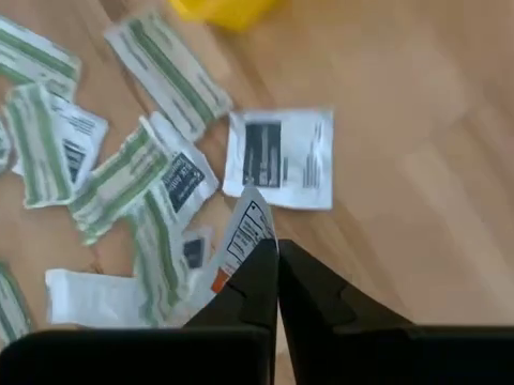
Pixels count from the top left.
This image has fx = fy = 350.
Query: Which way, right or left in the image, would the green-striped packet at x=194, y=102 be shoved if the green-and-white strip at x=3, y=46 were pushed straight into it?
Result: right
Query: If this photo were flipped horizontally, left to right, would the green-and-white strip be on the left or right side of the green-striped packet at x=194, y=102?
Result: right
